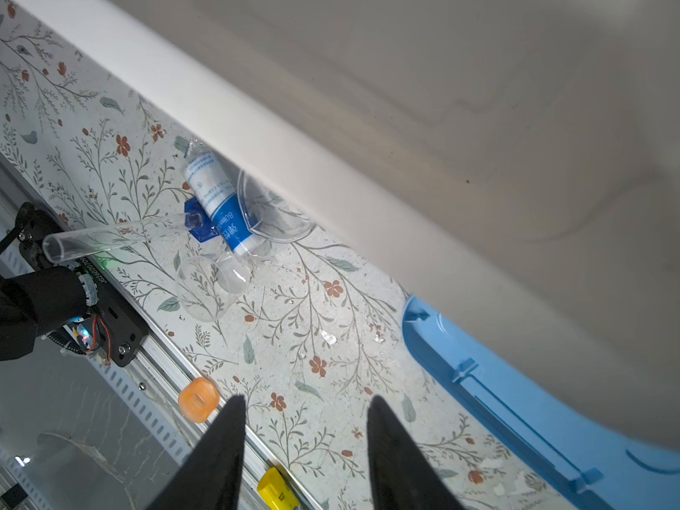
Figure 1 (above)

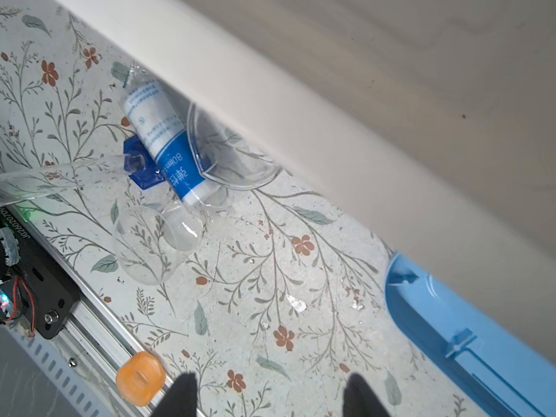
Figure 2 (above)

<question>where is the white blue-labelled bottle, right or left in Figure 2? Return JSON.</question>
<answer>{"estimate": "left"}</answer>
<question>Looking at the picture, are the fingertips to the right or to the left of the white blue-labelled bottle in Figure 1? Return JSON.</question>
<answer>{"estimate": "right"}</answer>
